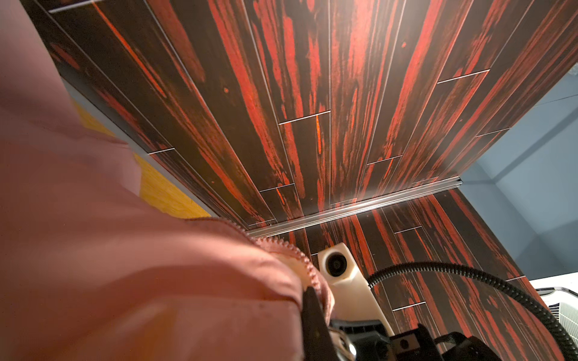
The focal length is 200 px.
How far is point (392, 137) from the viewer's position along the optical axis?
1.743ft

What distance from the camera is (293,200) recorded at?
27.75 inches

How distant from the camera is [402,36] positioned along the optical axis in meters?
0.328

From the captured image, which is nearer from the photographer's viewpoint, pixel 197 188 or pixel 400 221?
pixel 197 188

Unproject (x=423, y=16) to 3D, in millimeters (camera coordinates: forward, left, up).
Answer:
(310, -190, 241)

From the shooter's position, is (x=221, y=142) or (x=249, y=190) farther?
(x=249, y=190)

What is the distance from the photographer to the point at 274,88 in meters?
0.356

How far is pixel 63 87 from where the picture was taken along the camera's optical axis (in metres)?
0.240

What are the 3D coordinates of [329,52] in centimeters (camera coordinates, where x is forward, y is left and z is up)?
(32.6, -5.0, 19.8)

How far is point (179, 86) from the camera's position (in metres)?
0.324

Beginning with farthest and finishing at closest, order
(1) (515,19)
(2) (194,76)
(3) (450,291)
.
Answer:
(3) (450,291) > (1) (515,19) > (2) (194,76)

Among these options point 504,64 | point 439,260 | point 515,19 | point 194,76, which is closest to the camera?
point 194,76

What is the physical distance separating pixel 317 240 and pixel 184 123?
2.019ft

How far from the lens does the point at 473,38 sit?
13.97 inches

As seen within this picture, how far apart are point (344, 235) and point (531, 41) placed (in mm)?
671

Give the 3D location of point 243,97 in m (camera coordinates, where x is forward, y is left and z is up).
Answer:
(0.359, 0.097, 0.143)

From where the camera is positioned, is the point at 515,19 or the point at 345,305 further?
the point at 515,19

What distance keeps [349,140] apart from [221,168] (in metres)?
0.323

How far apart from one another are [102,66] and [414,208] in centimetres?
96.3

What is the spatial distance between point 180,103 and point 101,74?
100mm

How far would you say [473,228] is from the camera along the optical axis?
2.501ft

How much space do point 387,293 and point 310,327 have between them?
0.756m

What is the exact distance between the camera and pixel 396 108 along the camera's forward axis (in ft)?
1.483
